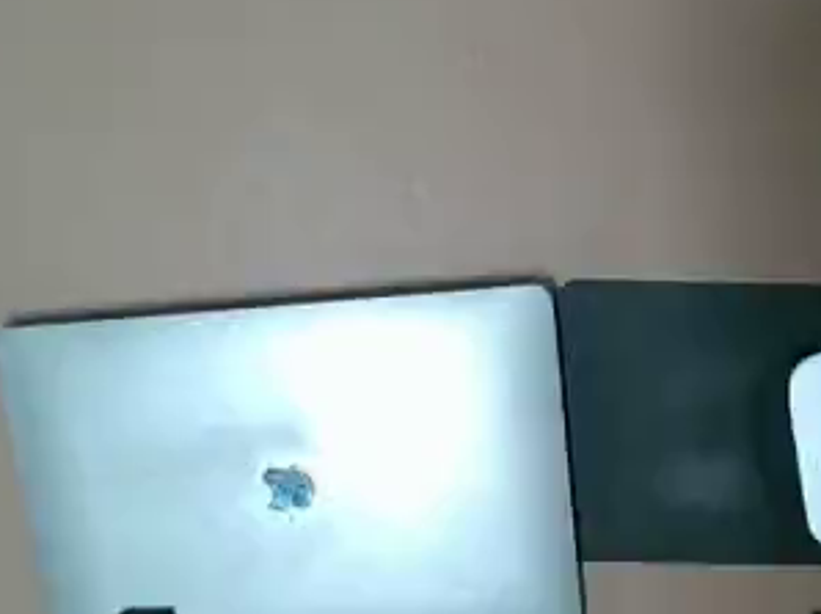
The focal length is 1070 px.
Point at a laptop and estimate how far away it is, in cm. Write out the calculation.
Position in the image: (329, 483)
Edge pixels: (29, 505), (565, 463)
Apparent size = sqrt((565 - 29)^2 + (505 - 463)^2) = 538 px
True size: about 30.4 cm
Depth = focal length * true size / apparent size = 1070 * 30.4 / 538 = 60.5 cm
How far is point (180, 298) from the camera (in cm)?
58.1
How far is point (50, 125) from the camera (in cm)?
56.1
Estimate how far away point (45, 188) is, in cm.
56.9
